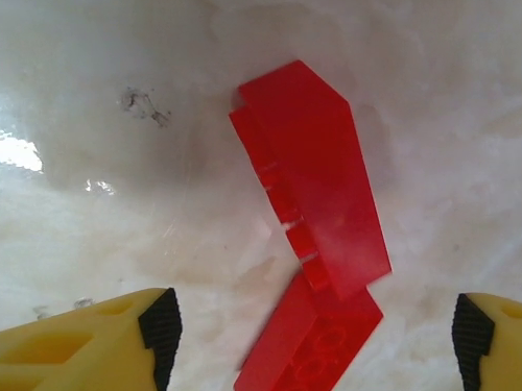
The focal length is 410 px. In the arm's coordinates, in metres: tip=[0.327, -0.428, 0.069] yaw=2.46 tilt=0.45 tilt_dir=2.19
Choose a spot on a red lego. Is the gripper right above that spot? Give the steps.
Red lego: pixel (314, 334)
Spot straight below the gripper: (253, 194)
Gap right in the picture ~ 0.011 m
Gap up in the picture ~ -0.050 m
Picture right, in the arm's axes = (cos(yaw), sin(yaw)) = (cos(2.46), sin(2.46)) = (-0.777, 0.630)
Picture up, in the arm's axes = (-sin(yaw), cos(yaw)) = (-0.630, -0.777)
Move = gap right * picture right + gap up * picture up = 0.011 * (-0.777, 0.630) + (-0.050) * (-0.630, -0.777) = (0.023, 0.046) m
Goal = tip + move = (0.327, -0.428) + (0.023, 0.046) = (0.350, -0.382) m
Length of the move = sqrt(0.023**2 + 0.046**2) = 0.051 m
Lined up (within 0.02 m)? 0.051 >= 0.02, so no
